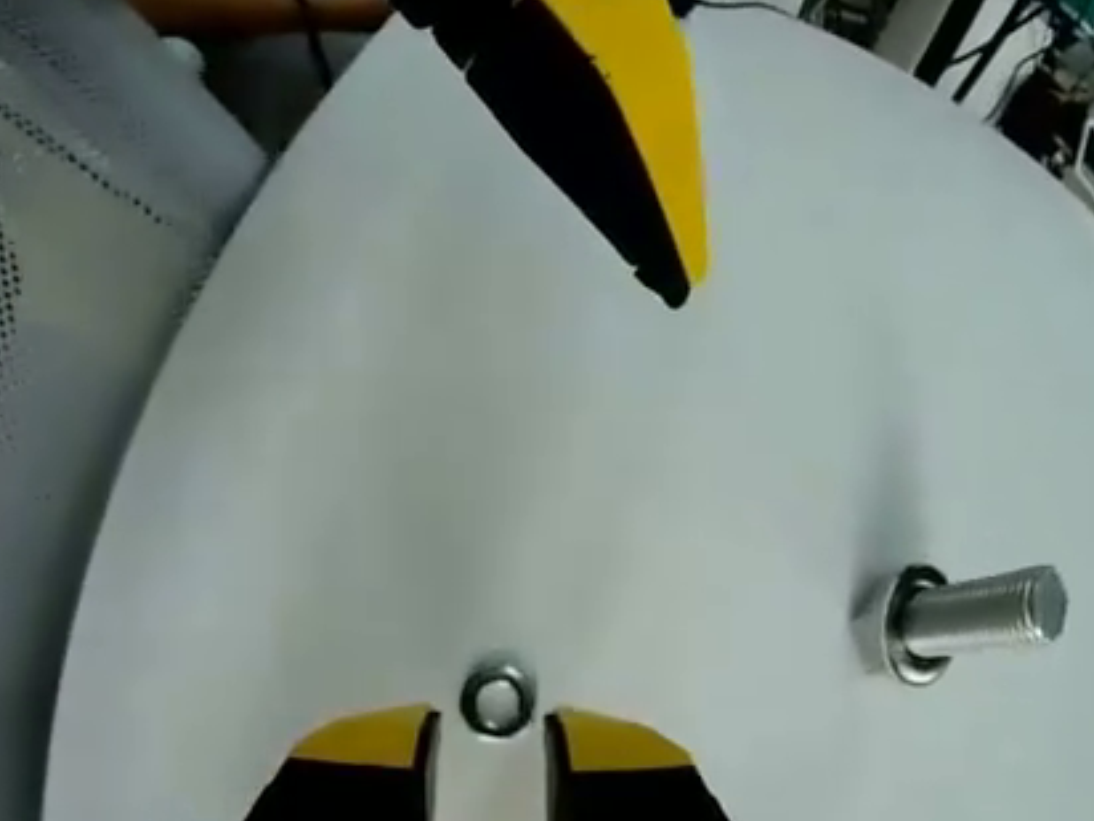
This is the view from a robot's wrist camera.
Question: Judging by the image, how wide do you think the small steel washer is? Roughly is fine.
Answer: Around 2 cm.

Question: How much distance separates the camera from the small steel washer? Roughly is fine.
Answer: Around 13 cm.

